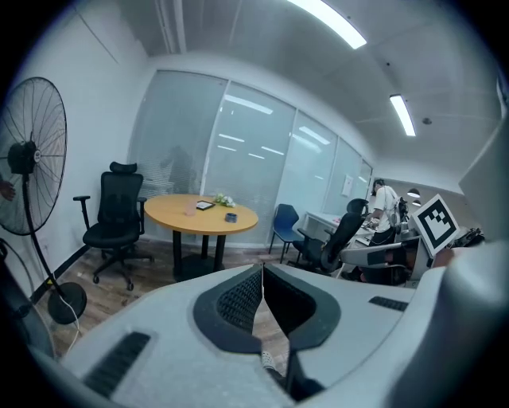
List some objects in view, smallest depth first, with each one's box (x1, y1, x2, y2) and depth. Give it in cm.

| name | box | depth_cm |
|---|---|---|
| pink cup | [185, 200, 197, 216] | 74.2 |
| dark blue tape roll | [225, 213, 237, 223] | 81.8 |
| black office chair | [347, 198, 368, 217] | 93.7 |
| black office chair | [288, 213, 364, 275] | 106.8 |
| white flower bouquet | [214, 193, 236, 208] | 130.8 |
| blue chair | [269, 204, 302, 263] | 186.8 |

